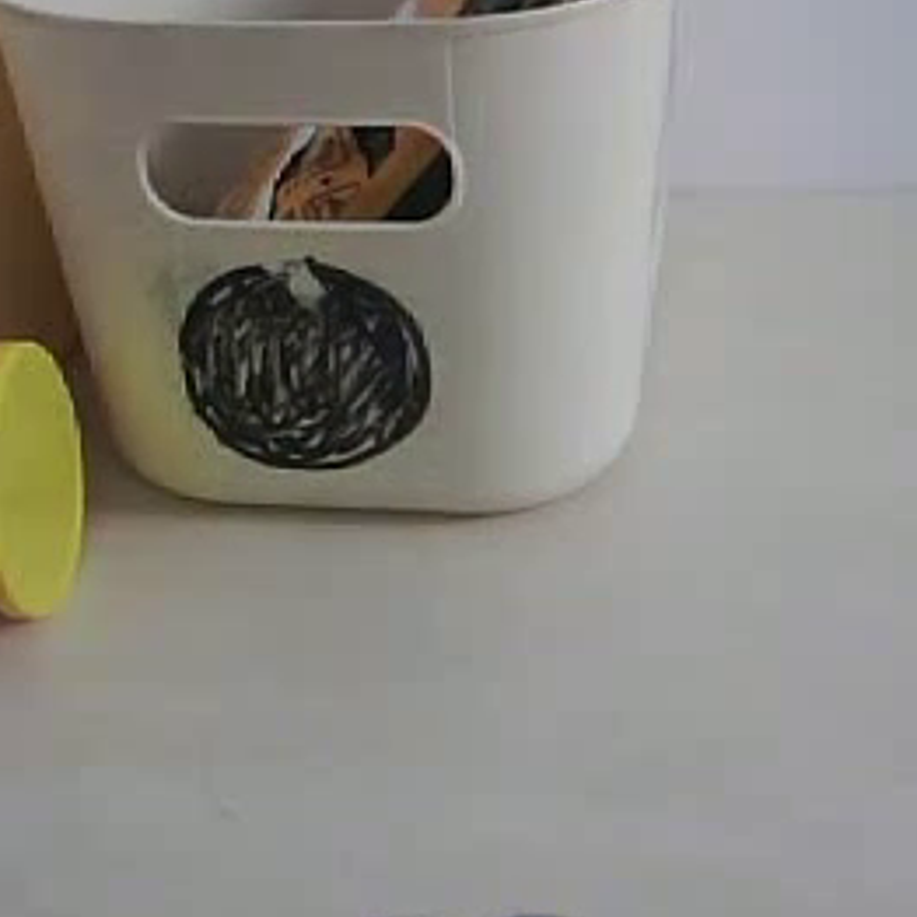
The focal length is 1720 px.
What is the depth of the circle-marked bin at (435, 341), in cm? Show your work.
Physical span ≈ 16.1 cm
Edges: (36, 164), (659, 164)
Span in the image = 659 − 36 = 623 px
Depth = focal length × physical span / span in the image = 1720 × 16.1 / 623 = 44.4 cm
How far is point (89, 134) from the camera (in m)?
0.427
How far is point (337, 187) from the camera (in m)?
0.456
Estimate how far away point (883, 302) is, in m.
0.582
